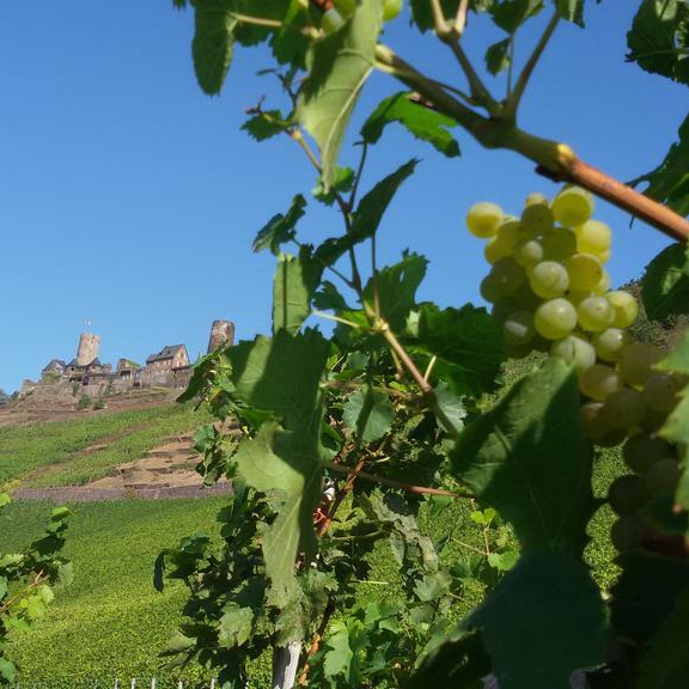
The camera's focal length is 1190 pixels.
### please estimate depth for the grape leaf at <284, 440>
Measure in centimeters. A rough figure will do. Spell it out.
fifty-one centimetres

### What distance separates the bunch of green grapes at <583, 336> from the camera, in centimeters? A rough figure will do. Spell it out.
fifty centimetres

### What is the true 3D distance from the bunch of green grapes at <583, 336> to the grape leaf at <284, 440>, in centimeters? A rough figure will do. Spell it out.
thirteen centimetres

